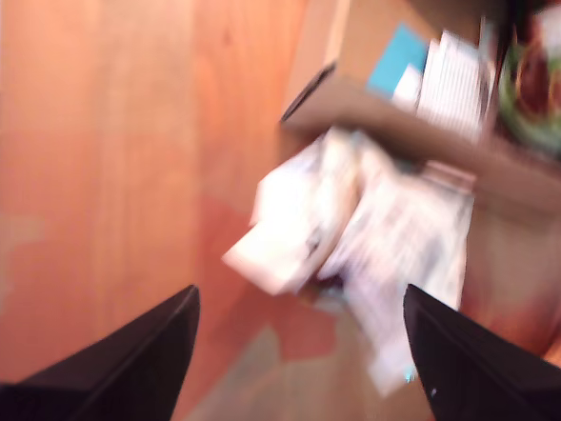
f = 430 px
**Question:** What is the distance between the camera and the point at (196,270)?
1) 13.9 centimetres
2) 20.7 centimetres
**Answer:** 2

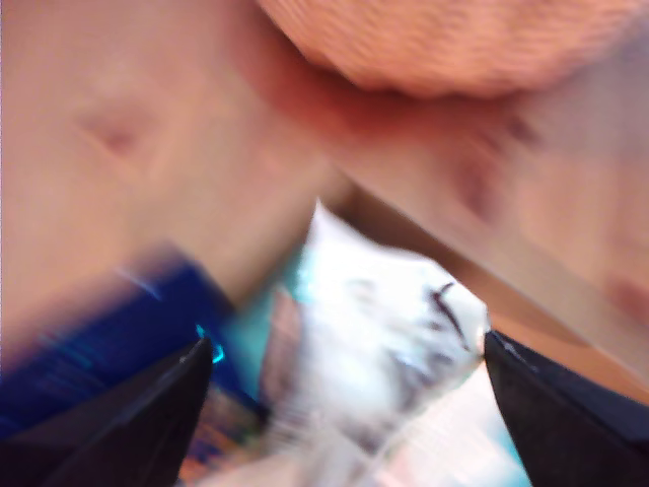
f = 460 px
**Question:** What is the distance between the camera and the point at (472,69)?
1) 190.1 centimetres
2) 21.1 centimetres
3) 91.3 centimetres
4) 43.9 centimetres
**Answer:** 2

